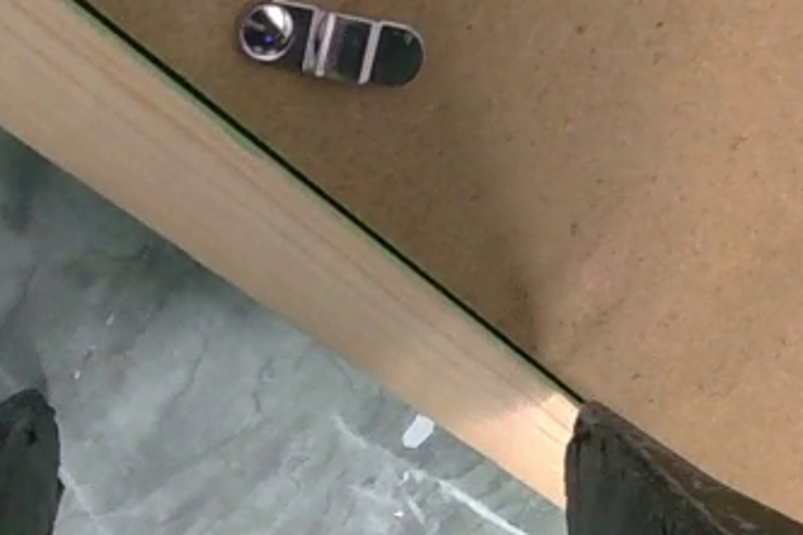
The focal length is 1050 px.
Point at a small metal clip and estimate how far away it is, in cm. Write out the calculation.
Location: (366, 52)
Edge pixels: (239, 25), (421, 63)
Apparent size = √((421 − 239)² + (63 − 25)²) = 186 px
Actual size ≈ 2.3 cm
Depth = focal length × actual size / apparent size = 1050 × 2.3 / 186 = 13.0 cm
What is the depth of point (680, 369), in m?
0.174
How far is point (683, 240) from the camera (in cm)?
16.1
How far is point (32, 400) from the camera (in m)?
0.139
